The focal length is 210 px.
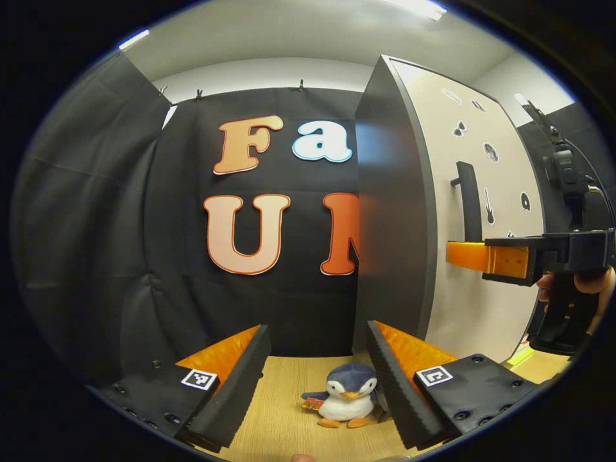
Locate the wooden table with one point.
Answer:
[276, 398]

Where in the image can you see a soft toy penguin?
[346, 400]

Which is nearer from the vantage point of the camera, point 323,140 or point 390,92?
point 390,92

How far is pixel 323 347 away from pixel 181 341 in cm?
57.2

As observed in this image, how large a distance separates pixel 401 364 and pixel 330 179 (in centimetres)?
69.2

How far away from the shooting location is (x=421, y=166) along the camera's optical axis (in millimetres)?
239

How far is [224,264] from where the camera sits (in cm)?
67.0

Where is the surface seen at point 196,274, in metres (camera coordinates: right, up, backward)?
(-0.413, -0.180, -0.665)

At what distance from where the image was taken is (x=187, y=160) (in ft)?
2.22

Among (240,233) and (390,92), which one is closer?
(390,92)

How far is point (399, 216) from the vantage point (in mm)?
318

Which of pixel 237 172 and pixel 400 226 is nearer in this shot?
pixel 400 226

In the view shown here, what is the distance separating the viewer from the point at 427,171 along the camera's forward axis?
0.781 ft

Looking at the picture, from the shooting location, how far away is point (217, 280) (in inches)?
26.22

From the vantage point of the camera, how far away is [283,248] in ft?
2.20

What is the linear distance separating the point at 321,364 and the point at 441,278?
62.7 centimetres

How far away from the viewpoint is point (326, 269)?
669 millimetres

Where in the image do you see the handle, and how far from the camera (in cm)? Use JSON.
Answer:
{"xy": [468, 202], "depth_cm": 20.7}

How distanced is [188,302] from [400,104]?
0.92 m

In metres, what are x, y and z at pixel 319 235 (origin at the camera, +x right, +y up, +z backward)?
(0.040, -0.018, -0.685)
